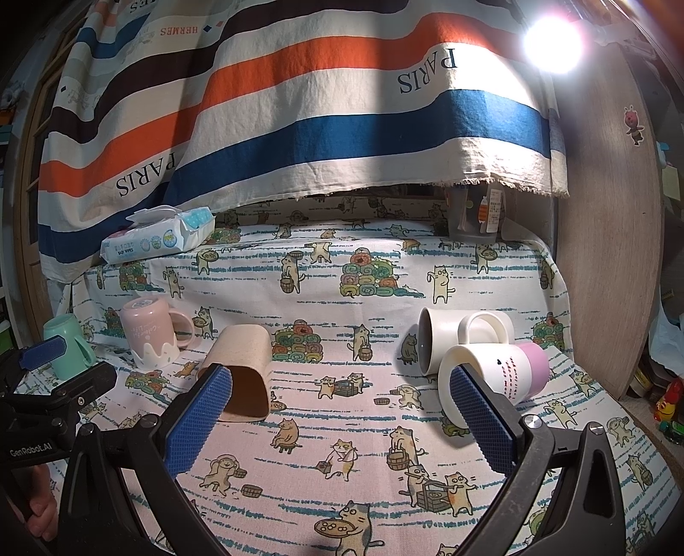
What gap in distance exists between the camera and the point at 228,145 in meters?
0.34

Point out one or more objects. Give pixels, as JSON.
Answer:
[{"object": "white mug", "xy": [455, 339]}]

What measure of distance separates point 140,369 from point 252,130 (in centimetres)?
39.7

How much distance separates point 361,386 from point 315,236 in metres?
0.23

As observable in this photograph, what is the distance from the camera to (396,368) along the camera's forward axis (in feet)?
1.04

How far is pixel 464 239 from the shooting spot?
12.96 inches

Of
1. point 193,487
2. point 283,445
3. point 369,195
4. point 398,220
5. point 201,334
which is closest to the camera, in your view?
point 193,487

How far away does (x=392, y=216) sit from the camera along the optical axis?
458mm

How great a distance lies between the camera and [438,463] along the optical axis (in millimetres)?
171

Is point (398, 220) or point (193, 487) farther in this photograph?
point (398, 220)

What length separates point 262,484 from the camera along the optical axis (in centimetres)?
15.5

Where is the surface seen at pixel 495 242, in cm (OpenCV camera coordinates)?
(22.0, -6.5, 32.7)

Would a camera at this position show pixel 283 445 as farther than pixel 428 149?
No

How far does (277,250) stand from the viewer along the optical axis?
332mm

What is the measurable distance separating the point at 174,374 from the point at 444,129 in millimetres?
470

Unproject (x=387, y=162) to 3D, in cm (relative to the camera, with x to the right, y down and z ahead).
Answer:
(6.6, -17.8, 34.1)

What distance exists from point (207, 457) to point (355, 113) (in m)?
0.43

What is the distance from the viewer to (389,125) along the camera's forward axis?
32.0cm
